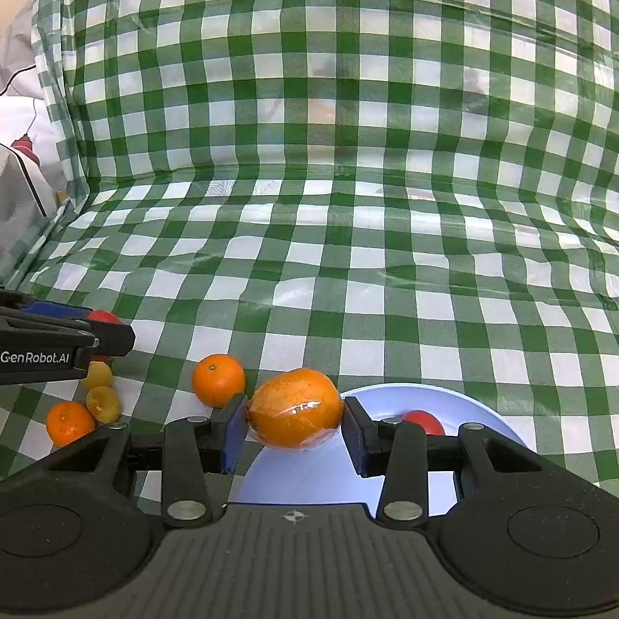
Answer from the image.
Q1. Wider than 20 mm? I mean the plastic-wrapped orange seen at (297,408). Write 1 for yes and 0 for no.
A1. 1

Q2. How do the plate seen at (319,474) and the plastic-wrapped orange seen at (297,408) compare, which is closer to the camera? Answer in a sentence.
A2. It looks like the plastic-wrapped orange is nearer.

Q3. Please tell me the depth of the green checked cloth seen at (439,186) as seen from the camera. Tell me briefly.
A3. Estimated at 419 mm.

